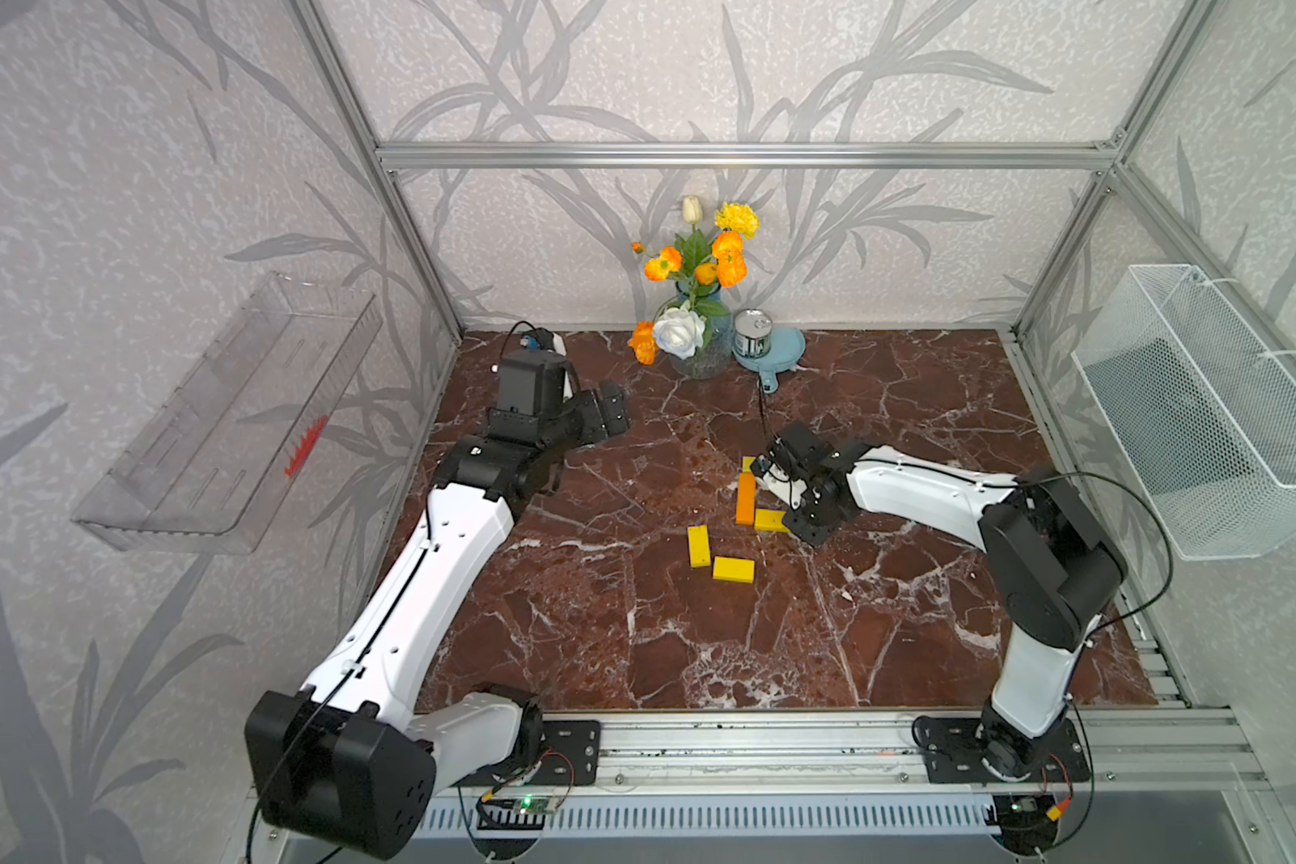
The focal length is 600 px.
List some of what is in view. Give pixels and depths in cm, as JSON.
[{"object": "short yellow wooden block", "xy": [726, 568], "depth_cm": 90.3}, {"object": "red clip in shelf", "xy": [307, 443], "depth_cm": 66.9}, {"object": "silver metal can", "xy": [752, 324], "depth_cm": 116.3}, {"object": "aluminium cage frame", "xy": [400, 157], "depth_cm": 95.1}, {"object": "artificial flower bouquet", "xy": [712, 254], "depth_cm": 78.6}, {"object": "small yellow wooden block", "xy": [698, 535], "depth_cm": 93.1}]
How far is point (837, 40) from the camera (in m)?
0.85
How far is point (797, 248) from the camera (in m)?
1.14
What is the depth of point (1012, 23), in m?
0.84
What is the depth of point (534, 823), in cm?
73.3
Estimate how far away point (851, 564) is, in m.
0.91
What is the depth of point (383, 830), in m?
0.40
